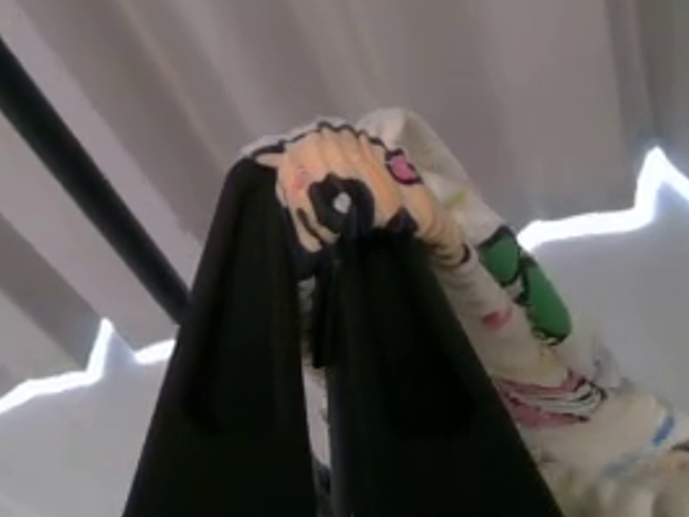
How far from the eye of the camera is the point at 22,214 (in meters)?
1.170

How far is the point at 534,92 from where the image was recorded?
1.142 m

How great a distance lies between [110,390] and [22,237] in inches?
13.37

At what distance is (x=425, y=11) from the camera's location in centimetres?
98.7

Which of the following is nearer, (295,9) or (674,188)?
(295,9)

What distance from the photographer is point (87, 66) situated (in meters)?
0.952

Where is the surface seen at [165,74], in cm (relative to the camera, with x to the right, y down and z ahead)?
(-22.6, -22.9, 102.3)

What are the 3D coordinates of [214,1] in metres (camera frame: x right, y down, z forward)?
(-0.149, -0.290, 0.928)

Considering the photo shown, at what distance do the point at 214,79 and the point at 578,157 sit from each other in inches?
21.60

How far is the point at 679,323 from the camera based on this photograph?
132.5 cm

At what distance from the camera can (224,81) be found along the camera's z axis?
1041 millimetres

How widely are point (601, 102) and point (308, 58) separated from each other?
0.413 meters

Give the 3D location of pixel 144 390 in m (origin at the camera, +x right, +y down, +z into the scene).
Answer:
(-0.355, 0.232, 1.468)

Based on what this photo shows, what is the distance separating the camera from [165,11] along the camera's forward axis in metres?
0.936

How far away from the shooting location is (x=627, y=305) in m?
1.355

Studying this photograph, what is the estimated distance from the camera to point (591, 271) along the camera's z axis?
138.9 cm

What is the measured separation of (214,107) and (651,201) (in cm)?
71.8

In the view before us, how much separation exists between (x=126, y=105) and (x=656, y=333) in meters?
0.836

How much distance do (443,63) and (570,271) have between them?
47.8 cm

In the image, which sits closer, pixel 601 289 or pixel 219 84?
pixel 219 84
